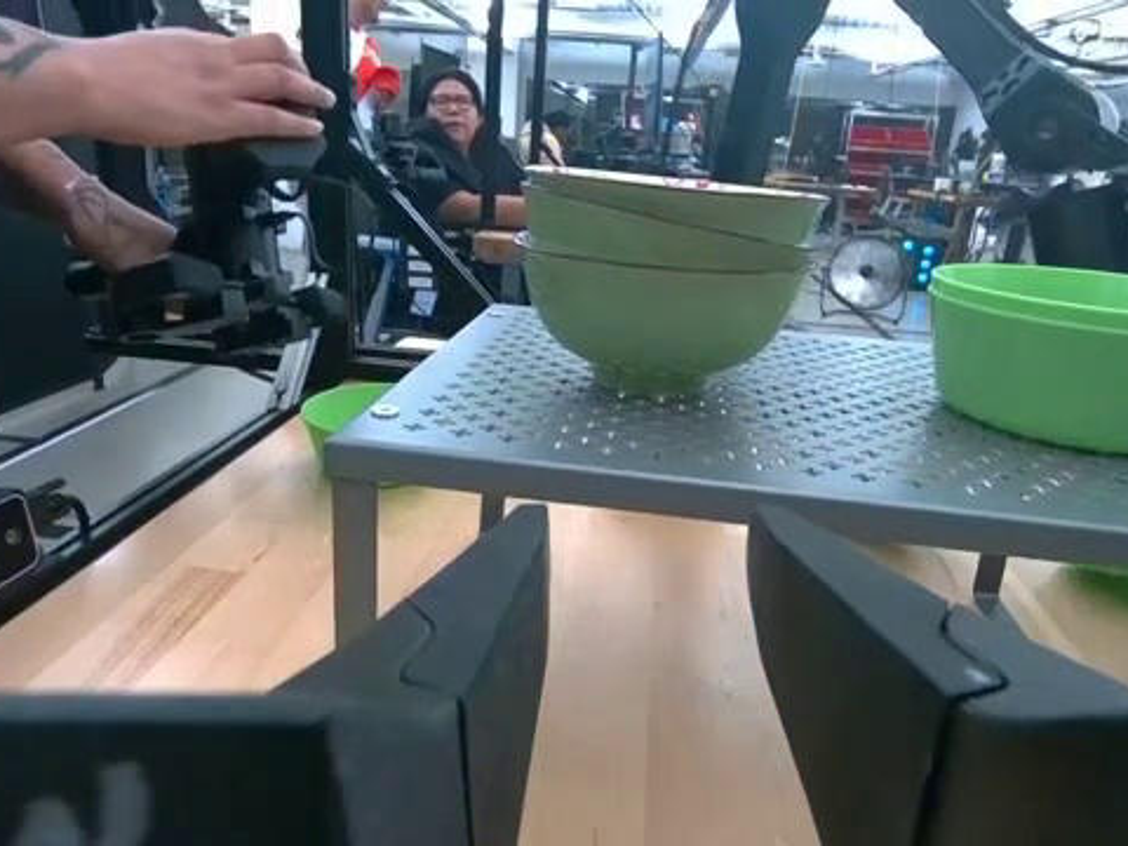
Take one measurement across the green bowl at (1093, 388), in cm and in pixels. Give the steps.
Actual size ≈ 4.5 cm
Edges: (1095, 449), (1109, 330)
Apparent size = √((1109 − 1095)² + (449 − 330)²) = 120 px
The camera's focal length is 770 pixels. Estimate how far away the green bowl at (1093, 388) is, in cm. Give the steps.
Depth = focal length × actual size / apparent size = 770 × 4.5 / 120 = 28.9 cm
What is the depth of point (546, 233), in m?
0.29
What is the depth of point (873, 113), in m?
3.11
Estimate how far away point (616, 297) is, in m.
0.28
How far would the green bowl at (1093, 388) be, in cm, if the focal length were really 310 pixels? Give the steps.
Depth = focal length × actual size / apparent size = 310 × 4.5 / 120 = 11.6 cm
